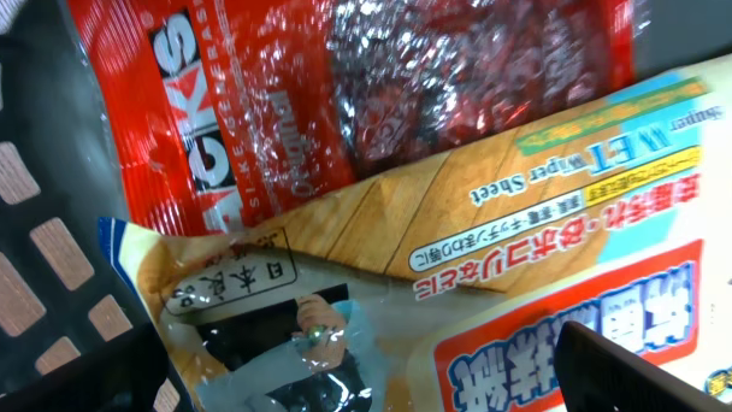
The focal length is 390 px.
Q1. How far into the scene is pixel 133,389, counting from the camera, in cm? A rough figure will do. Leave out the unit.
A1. 8

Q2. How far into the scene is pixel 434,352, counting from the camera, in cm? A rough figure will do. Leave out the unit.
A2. 10

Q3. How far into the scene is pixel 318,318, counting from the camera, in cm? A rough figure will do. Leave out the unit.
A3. 9

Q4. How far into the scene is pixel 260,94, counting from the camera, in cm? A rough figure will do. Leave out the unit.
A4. 11

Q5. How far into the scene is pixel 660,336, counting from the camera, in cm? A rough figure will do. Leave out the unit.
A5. 11

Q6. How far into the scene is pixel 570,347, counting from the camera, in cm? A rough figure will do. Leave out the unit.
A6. 9

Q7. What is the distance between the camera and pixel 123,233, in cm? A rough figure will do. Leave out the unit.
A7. 9

